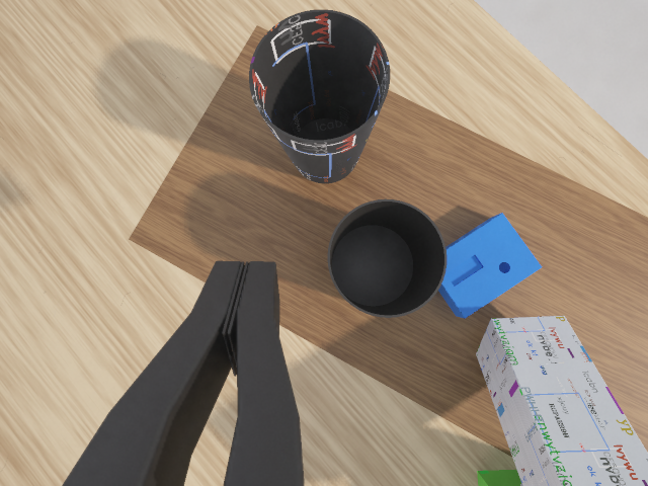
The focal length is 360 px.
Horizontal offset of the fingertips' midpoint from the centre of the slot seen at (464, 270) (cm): 13.1 cm
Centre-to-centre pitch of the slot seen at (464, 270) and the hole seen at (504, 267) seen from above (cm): 3.0 cm
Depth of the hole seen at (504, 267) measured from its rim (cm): 0.8 cm
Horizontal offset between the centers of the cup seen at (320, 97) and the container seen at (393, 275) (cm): 10.7 cm
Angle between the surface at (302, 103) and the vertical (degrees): 5°
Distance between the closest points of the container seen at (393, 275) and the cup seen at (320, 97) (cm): 3.5 cm
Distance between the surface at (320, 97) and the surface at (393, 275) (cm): 15.5 cm
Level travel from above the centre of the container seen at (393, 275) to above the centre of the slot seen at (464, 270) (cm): 6.9 cm
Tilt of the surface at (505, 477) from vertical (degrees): 0°
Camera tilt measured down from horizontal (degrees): 83°
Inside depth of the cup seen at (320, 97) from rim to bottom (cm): 11.4 cm
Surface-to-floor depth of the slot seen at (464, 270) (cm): 0.3 cm
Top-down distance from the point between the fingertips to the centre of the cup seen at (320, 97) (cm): 11.8 cm
